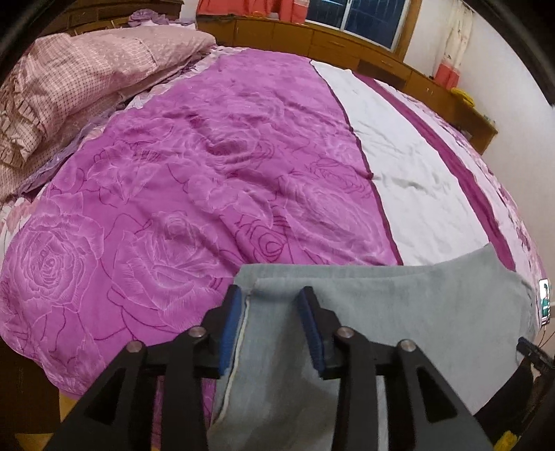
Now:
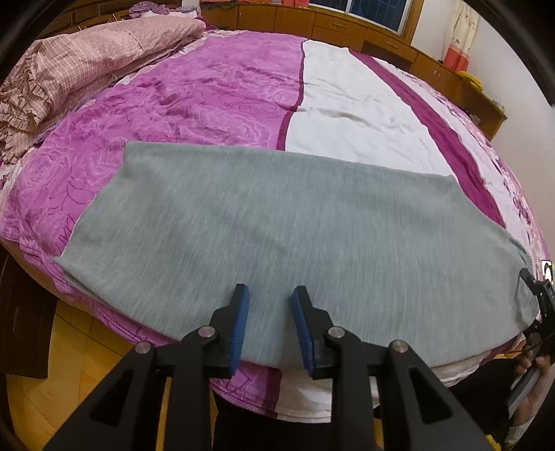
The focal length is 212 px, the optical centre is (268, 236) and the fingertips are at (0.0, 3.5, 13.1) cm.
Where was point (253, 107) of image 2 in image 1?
[334, 174]
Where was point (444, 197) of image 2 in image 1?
[488, 266]
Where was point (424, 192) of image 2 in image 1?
[479, 268]
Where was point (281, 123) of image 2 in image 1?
[377, 207]
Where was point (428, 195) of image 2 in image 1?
[480, 270]
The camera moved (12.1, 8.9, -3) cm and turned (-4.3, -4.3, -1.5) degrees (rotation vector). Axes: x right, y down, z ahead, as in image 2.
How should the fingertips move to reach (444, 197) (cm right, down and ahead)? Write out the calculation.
Same point in image 1: (488, 266)
Lens distortion: too large to triangulate
Depth ≈ 18.3 cm
Right of the camera ≈ 20.8 cm
Down from the camera ≈ -4.6 cm
From the fingertips = (right, down, depth) - fingertips = (20.8, -4.6, 18.3) - (0.0, 3.5, 13.1) = (20.8, -8.1, 5.2) cm
Between the fingers? no
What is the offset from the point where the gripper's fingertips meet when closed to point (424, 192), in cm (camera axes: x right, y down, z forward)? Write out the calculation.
Same point in image 1: (479, 268)
Lens distortion: too large to triangulate
Depth ≈ 18.1 cm
Right of the camera ≈ 17.0 cm
Down from the camera ≈ -4.8 cm
From the fingertips = (right, down, depth) - fingertips = (17.0, -4.8, 18.1) - (0.0, 3.5, 13.1) = (17.0, -8.3, 5.0) cm
Between the fingers? no
